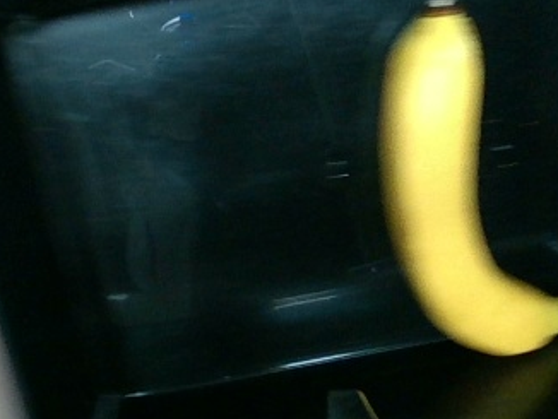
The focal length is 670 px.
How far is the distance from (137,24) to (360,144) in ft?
0.417

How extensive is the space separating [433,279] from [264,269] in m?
0.085

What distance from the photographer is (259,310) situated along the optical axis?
36.9cm

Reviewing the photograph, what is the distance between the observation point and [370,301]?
0.376 metres

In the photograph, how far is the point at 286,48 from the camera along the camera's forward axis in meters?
0.324

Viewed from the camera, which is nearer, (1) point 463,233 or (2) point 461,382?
(1) point 463,233

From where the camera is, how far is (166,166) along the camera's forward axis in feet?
1.101

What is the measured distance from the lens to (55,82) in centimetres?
31.4

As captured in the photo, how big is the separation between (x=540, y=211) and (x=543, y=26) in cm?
9.6

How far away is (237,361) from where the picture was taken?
378mm

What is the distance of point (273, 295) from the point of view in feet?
1.203

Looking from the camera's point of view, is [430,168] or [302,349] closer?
[430,168]

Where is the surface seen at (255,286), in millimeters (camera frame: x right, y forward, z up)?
(-14, 364, -41)

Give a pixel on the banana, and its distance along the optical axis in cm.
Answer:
(447, 185), 31.9 cm

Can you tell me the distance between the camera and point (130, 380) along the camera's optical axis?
37.4 cm

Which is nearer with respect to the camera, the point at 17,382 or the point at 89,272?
the point at 17,382

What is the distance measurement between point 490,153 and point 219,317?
165mm

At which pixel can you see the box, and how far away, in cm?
[19, 253], 28.7 cm

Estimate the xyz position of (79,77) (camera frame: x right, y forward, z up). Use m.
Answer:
(-0.098, 0.315, 0.065)
